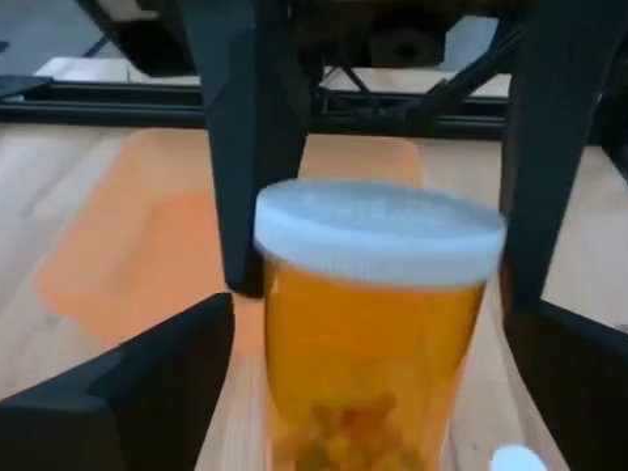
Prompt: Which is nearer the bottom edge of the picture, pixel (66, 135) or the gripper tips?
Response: the gripper tips

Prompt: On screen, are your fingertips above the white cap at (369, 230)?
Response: no

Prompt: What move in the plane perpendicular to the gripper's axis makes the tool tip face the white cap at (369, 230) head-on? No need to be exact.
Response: left by 5mm, then up by 36mm

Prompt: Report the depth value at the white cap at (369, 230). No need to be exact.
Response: 60mm

